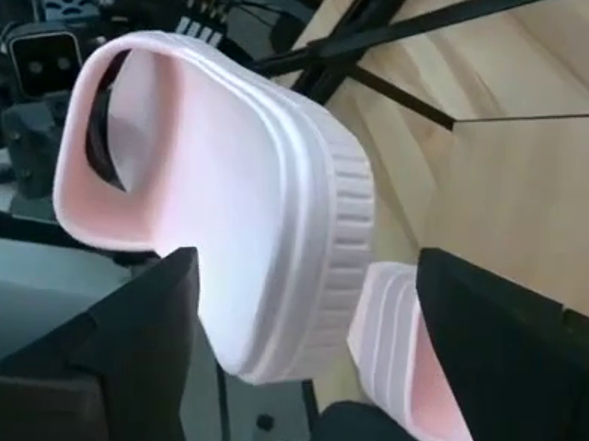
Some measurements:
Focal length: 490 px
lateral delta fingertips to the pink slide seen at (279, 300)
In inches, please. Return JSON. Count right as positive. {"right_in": -0.4}
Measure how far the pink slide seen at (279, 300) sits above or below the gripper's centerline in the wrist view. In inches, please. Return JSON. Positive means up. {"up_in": -0.5}
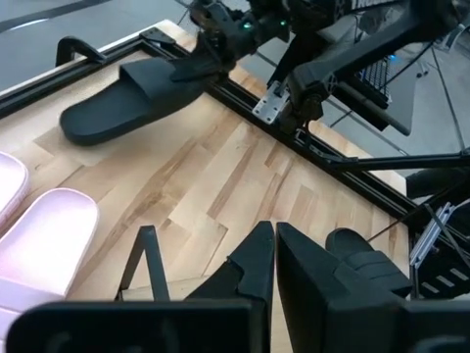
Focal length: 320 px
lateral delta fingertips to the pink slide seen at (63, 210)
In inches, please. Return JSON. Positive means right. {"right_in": -9.2}
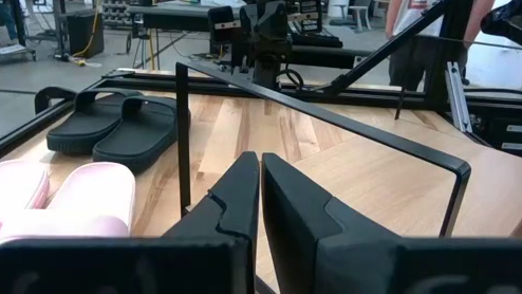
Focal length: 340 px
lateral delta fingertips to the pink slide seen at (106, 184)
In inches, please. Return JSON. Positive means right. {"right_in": -6.5}
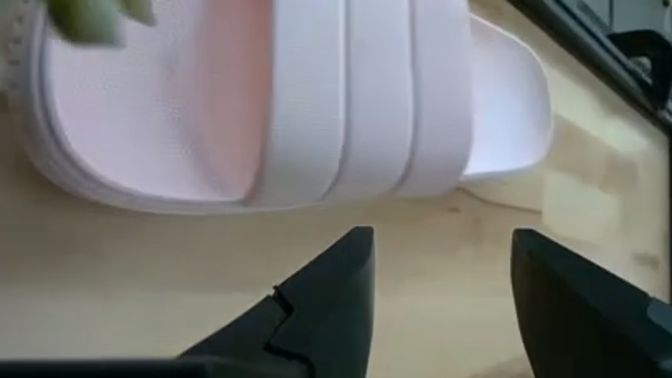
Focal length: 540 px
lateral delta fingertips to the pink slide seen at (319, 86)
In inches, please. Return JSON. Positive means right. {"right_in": -1.3}
